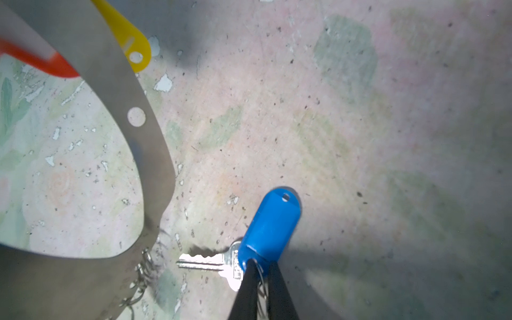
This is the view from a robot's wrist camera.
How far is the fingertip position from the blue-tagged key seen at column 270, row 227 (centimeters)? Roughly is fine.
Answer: About 2 centimetres
